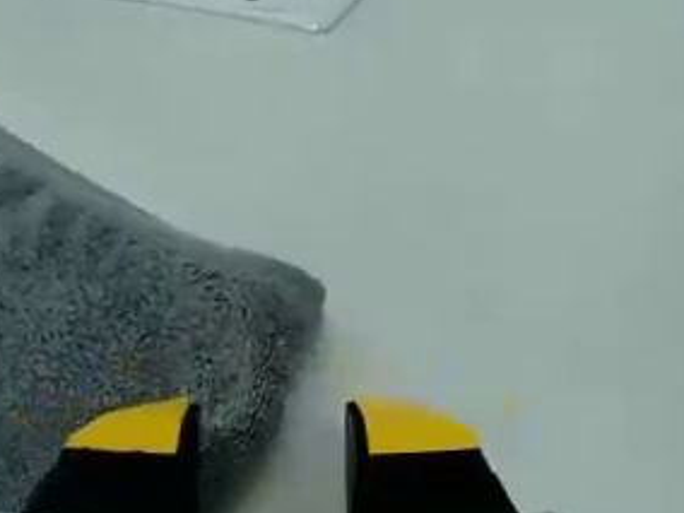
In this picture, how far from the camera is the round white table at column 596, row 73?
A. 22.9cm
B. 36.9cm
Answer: A
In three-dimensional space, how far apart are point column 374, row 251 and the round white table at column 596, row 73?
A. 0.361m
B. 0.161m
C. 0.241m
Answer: B
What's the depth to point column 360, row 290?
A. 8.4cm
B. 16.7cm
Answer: B
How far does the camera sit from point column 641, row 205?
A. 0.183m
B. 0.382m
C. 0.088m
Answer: A
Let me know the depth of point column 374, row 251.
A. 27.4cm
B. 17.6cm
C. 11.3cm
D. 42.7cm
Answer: B
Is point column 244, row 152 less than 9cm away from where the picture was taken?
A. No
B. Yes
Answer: A
